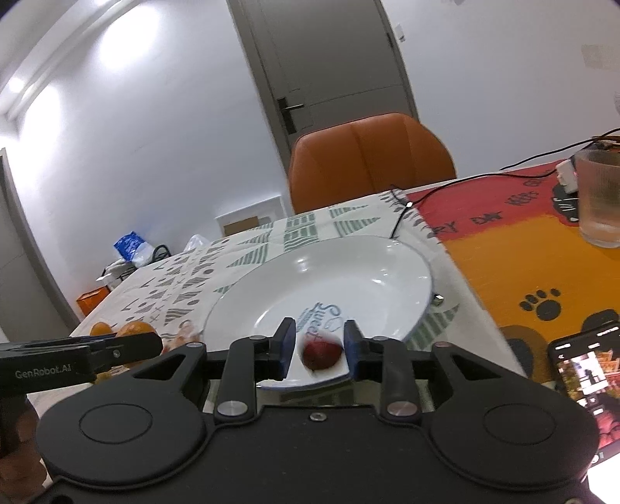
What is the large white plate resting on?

A table with a patterned cloth

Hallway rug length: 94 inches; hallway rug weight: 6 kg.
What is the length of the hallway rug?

94 inches

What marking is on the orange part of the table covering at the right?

It has a black paw print on it.

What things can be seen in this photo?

There is a black gripper, a white plate, a small dark red round item, some orange round items, a table with patterned coverings, a brown chair, a phone, a clear cup, black cables and a grey door.

From the camera, how far is point (288, 310)? Measure in centimetres. Tell me briefly.

That's 29.6cm.

